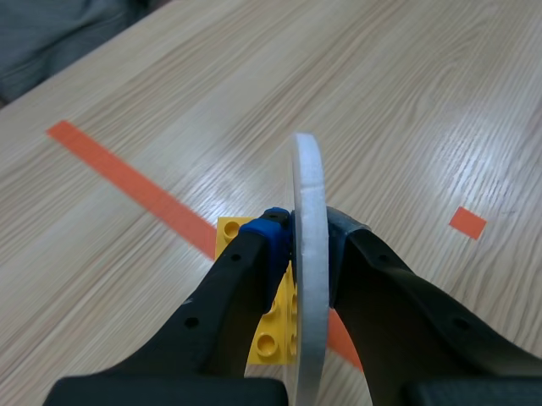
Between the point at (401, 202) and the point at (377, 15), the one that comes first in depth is the point at (401, 202).
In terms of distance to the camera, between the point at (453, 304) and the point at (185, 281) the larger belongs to the point at (185, 281).
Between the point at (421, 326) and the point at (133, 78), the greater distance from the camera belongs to the point at (133, 78).
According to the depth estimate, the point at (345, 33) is 32.7 cm from the camera.
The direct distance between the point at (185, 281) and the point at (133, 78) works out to 21.6 cm.
